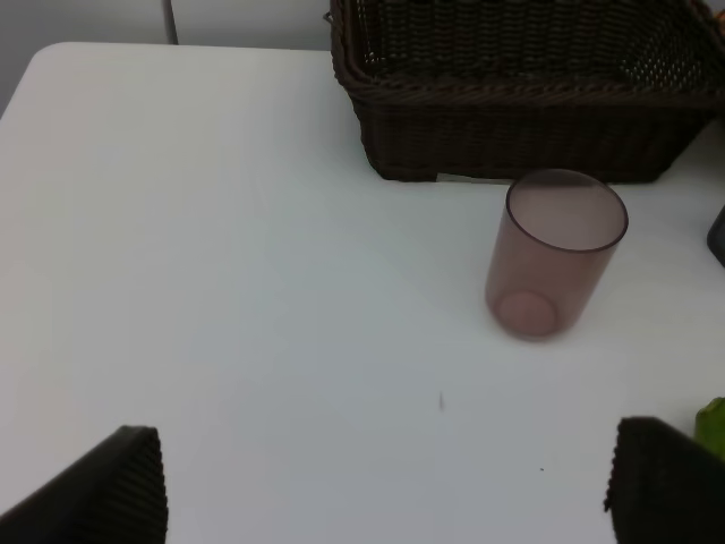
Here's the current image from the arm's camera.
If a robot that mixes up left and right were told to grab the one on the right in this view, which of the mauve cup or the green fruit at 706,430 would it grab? the mauve cup
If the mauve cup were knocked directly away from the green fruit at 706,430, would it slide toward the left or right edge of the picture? left
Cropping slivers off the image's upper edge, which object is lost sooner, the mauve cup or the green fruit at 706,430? the mauve cup
